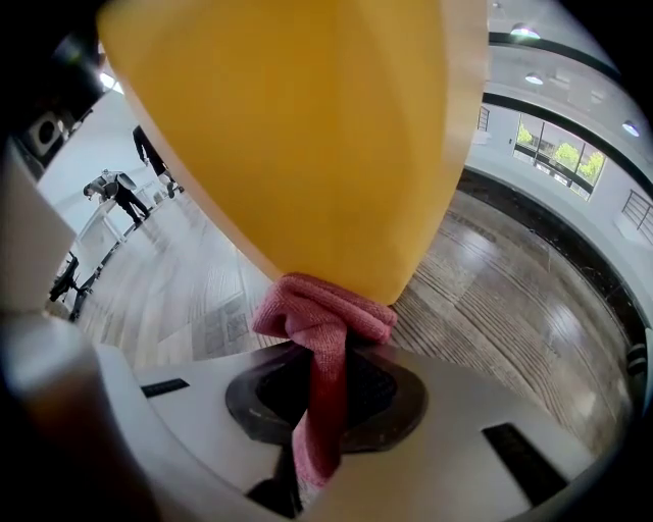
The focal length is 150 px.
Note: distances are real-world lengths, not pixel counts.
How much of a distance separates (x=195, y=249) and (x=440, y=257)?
1.729ft

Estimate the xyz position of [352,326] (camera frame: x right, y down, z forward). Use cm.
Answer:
(1.5, 4.2, 9.4)

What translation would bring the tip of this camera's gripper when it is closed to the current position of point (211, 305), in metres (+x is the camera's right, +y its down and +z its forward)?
(-0.174, 0.014, 0.093)

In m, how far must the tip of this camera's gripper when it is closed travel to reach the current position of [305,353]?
0.03

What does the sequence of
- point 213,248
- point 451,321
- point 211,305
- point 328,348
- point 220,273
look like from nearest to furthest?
1. point 328,348
2. point 451,321
3. point 211,305
4. point 220,273
5. point 213,248

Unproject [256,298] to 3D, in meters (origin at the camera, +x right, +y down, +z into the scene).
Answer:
(-0.098, 0.049, 0.195)

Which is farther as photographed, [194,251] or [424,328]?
[194,251]

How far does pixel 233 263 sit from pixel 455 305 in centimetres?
33.7

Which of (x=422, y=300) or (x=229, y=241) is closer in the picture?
(x=422, y=300)

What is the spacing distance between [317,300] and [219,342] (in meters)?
0.16

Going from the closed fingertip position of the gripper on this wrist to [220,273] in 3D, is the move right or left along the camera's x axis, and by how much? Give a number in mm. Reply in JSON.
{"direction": "left", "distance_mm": 188}

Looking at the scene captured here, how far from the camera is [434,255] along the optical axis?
0.18 m

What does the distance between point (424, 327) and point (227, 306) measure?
249 mm

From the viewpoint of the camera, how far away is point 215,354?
0.15 metres

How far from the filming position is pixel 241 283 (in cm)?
21.8

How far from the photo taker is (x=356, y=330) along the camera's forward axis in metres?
0.09

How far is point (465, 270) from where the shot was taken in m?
0.16

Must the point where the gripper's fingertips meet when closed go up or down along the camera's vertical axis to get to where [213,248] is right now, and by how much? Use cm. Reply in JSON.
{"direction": "up", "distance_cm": 8.5}

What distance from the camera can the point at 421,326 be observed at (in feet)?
0.43

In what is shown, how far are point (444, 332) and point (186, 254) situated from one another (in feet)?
1.79

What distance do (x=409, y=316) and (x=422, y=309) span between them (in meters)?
0.02

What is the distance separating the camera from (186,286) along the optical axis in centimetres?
24.0

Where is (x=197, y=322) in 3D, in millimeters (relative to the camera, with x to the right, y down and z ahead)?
(-198, 91, 181)

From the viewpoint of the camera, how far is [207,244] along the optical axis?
13.09 inches

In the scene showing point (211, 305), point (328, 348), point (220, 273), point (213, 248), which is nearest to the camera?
point (328, 348)

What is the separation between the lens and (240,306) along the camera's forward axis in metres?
0.19

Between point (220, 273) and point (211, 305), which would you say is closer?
point (211, 305)
